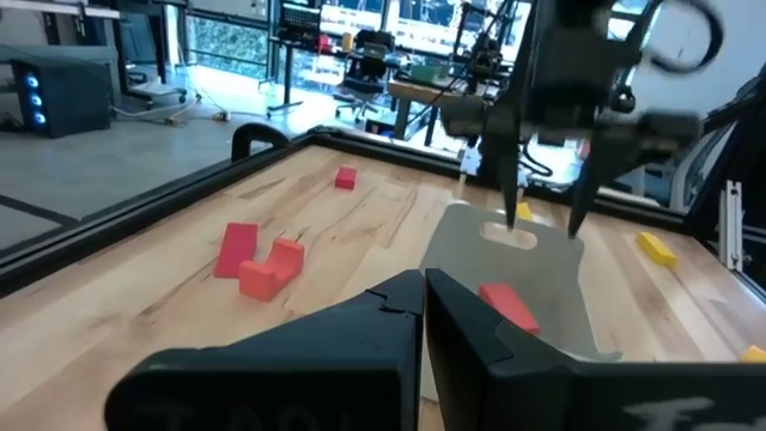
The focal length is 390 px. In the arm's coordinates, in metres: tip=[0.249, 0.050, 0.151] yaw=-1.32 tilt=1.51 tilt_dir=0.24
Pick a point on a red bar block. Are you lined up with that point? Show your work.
Red bar block: pixel (265, 277)
Where the gripper would land, going straight down: below the picture
Error right in the picture ≈ -0.093 m
Error up in the picture ≈ 0.192 m
Picture right, in the arm's axes = (cos(yaw), sin(yaw)) = (cos(-1.32), sin(-1.32)) = (0.248, -0.969)
Picture up, in the arm's axes = (-sin(yaw), cos(yaw)) = (0.969, 0.248)
Move = error right × picture right + error up × picture up = -0.093 × (0.248, -0.969) + 0.192 × (0.969, 0.248) = (0.163, 0.138) m
Goal = tip + move = (0.249, 0.050) + (0.163, 0.138) = (0.412, 0.188) m
Length of the move = √(0.163² + 0.138²) = 0.214 m
Lined up (within 0.02 m)? 0.214 ≥ 0.02, so no
